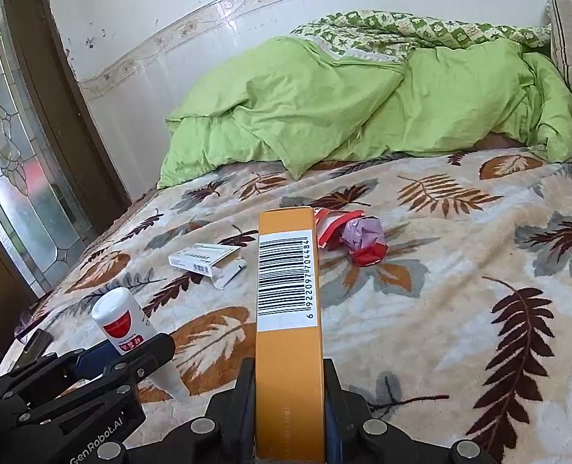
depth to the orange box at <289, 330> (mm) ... 104
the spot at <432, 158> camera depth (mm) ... 558
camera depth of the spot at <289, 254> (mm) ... 124
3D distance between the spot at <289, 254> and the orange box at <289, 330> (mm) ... 32
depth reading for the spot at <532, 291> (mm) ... 211
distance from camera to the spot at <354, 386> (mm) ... 193
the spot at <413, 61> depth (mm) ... 600
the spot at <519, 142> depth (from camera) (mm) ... 542
